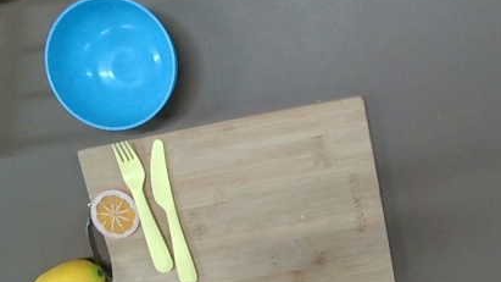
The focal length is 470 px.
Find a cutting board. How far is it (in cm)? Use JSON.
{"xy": [262, 220], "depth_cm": 54.1}
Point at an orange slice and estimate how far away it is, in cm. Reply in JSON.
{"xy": [113, 214], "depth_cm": 54.2}
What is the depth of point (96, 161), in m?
0.536
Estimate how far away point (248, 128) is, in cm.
52.4
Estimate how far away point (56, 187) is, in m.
0.556
